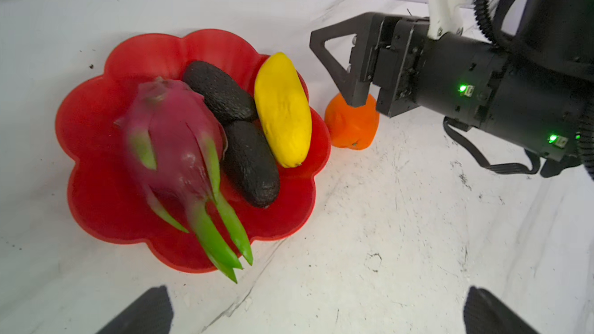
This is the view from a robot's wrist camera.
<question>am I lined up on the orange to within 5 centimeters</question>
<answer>No.</answer>
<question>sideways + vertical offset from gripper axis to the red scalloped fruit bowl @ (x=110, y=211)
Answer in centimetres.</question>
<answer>Left 17.8 centimeters / down 8.0 centimeters.</answer>
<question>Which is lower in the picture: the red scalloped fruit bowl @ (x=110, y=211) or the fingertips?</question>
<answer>The fingertips.</answer>
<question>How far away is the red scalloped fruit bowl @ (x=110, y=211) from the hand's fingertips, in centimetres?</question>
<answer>~24.2 centimeters.</answer>
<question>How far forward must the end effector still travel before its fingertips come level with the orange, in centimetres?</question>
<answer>~27.1 centimeters.</answer>
